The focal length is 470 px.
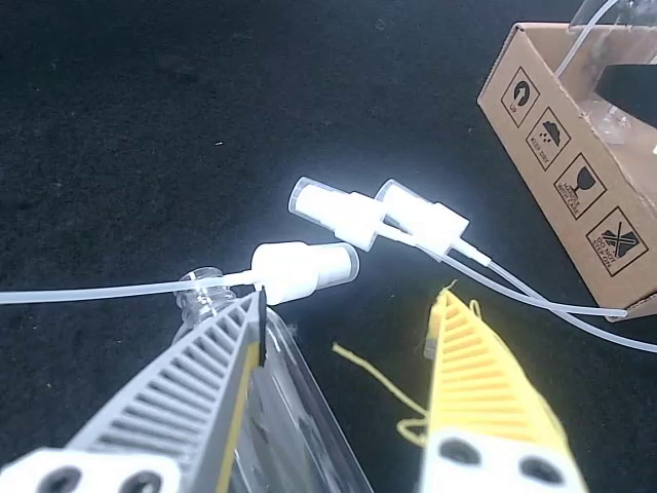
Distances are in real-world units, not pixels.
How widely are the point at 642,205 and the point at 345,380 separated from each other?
0.137 m

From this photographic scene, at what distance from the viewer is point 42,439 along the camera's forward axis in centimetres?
16.4

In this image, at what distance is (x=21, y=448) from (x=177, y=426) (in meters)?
0.110

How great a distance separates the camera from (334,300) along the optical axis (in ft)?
0.673

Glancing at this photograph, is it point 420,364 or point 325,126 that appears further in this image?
point 325,126

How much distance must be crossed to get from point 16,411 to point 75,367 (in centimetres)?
2.3

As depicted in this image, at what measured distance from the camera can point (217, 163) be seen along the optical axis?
24.2cm

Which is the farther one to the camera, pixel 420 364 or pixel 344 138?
pixel 344 138

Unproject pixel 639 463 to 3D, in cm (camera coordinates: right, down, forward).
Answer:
(12.3, 8.5, 17.7)

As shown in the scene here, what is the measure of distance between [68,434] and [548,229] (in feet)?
0.763

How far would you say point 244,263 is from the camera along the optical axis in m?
0.213

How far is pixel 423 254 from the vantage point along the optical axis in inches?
8.85

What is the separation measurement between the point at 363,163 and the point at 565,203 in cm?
10.2

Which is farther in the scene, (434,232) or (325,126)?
(325,126)

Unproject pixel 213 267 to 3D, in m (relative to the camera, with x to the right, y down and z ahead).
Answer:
(-0.047, 0.012, 0.208)

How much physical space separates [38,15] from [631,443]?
0.395m

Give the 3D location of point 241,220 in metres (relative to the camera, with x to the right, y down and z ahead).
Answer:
(-0.036, -0.009, 0.222)

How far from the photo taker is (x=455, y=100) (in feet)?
0.979

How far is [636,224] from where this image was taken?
0.621 feet

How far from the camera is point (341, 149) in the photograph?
0.863 ft

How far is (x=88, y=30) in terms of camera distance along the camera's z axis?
11.63 inches
